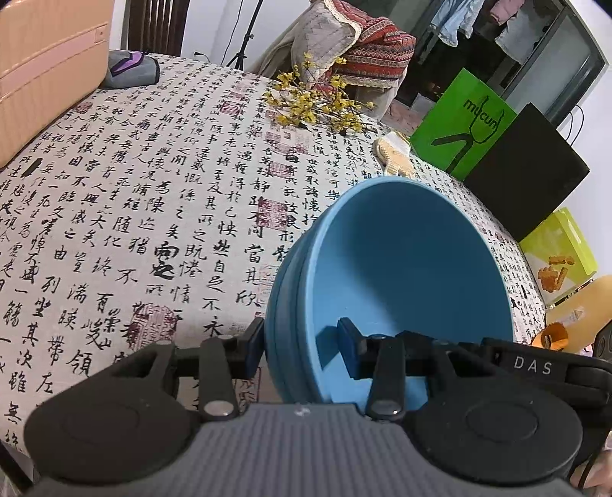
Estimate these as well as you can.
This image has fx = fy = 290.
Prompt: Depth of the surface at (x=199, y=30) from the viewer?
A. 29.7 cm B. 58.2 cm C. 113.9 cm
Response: C

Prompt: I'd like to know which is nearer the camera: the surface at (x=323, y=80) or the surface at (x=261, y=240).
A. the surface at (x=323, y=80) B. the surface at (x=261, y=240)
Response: B

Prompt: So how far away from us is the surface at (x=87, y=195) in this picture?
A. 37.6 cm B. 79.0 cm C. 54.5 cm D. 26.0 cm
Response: D

